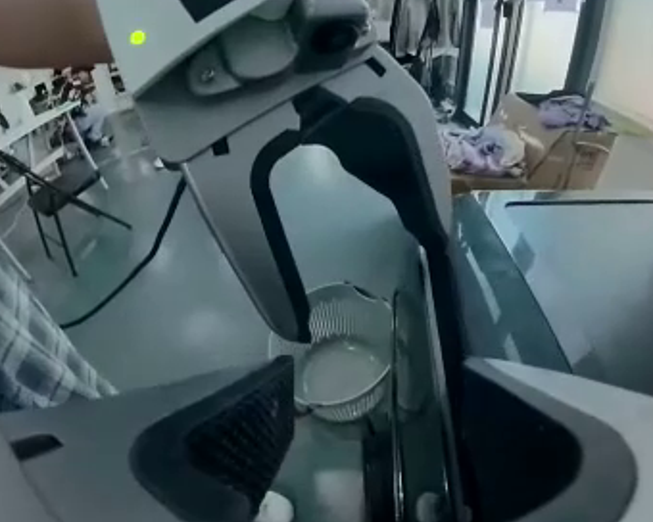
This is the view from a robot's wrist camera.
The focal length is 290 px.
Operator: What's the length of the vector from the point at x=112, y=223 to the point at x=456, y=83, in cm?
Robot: 337.2
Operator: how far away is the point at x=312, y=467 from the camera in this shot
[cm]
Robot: 85.4
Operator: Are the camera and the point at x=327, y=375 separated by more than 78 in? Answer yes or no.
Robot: No
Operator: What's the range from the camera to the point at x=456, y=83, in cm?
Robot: 251.5
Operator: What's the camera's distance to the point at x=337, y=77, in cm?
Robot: 11.8
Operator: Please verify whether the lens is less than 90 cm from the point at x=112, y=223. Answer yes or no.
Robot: No
